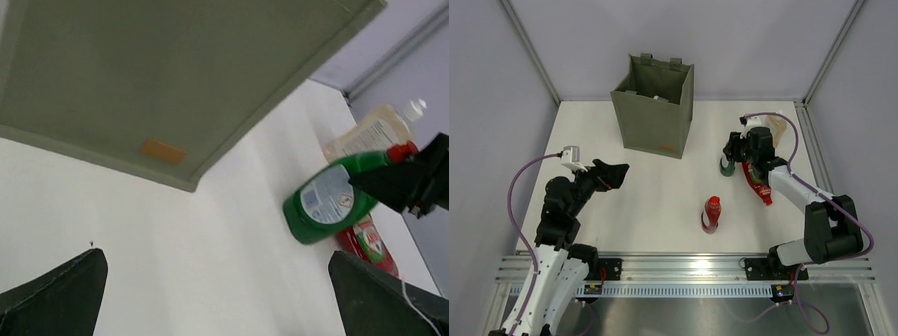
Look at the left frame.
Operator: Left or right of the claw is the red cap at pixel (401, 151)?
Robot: right
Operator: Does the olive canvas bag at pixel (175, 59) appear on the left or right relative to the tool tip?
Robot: left
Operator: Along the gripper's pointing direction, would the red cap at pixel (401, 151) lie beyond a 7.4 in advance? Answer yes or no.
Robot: yes
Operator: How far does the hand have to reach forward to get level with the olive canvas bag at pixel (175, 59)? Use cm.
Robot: about 24.4 cm
